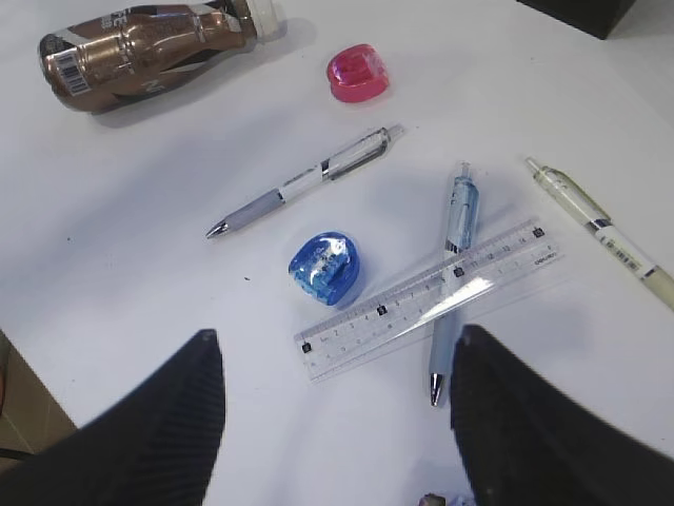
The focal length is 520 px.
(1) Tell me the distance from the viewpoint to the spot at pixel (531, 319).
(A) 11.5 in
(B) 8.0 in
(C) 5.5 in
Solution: A
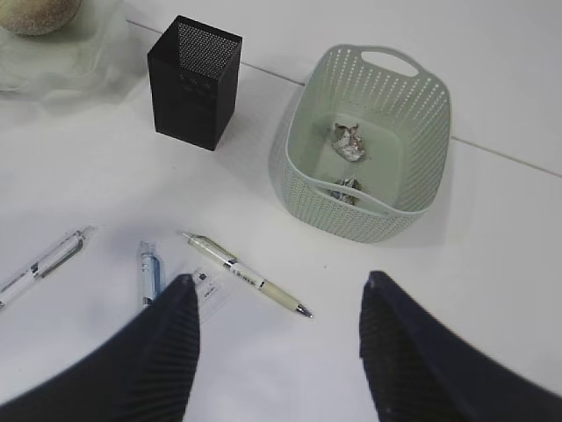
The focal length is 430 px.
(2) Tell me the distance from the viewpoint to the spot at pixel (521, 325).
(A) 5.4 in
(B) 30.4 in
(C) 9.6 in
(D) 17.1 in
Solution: D
